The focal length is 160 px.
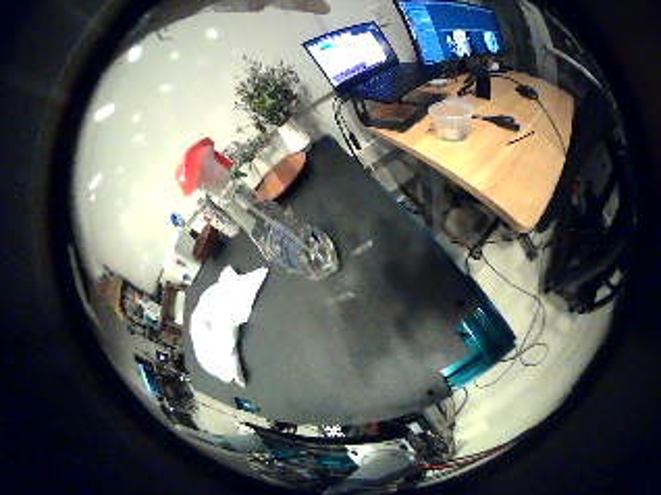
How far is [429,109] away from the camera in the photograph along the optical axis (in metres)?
0.233

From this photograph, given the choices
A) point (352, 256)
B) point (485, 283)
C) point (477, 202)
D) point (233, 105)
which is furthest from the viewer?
point (477, 202)

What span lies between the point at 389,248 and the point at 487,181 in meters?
0.237

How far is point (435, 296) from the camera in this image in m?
0.191

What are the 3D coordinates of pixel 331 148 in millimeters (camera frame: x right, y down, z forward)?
(-5, -367, 511)

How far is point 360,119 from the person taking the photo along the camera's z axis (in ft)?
1.535

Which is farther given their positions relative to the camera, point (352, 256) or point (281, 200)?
point (281, 200)

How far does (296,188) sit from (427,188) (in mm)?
542

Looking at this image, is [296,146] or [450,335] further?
[296,146]

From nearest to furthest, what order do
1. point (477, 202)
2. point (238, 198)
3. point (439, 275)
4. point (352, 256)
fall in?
point (238, 198), point (439, 275), point (352, 256), point (477, 202)

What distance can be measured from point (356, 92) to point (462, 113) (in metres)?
0.337

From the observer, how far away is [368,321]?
23.0cm

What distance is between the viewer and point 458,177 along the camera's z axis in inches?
9.05

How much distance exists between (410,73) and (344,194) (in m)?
0.460

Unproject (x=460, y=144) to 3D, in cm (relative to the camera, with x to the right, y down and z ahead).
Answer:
(31.3, -23.3, 23.9)

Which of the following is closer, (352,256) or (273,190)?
(352,256)

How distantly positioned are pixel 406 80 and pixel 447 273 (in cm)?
51.0

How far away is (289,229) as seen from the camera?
0.207 meters

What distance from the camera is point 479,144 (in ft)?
0.683

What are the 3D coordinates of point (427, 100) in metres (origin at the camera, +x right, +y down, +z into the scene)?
(0.361, -0.542, 0.346)

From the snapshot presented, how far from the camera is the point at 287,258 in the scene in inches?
8.38

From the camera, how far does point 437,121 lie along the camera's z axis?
228mm

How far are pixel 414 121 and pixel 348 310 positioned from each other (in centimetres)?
55.4
